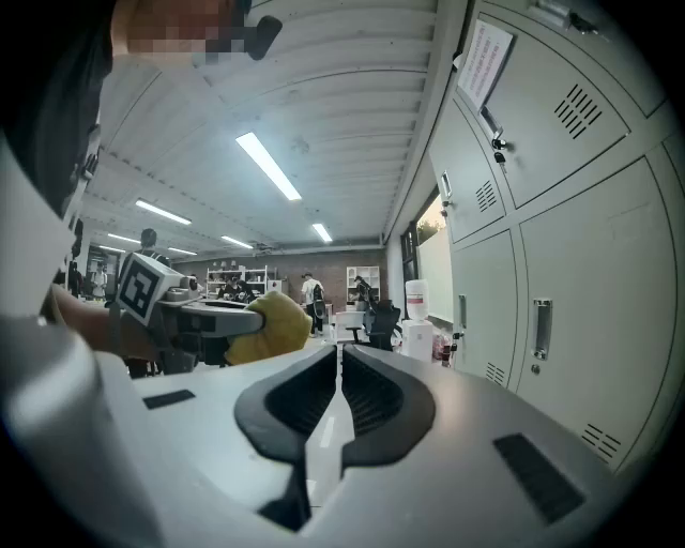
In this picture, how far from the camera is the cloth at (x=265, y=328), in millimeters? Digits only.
181

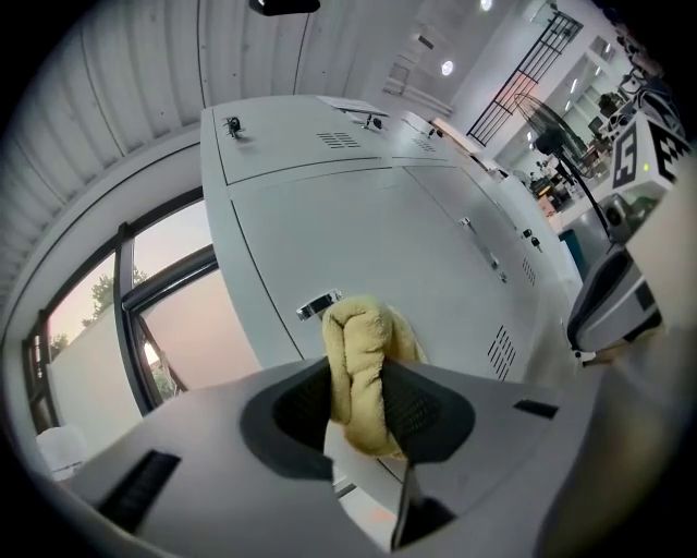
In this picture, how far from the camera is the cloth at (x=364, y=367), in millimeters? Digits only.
82

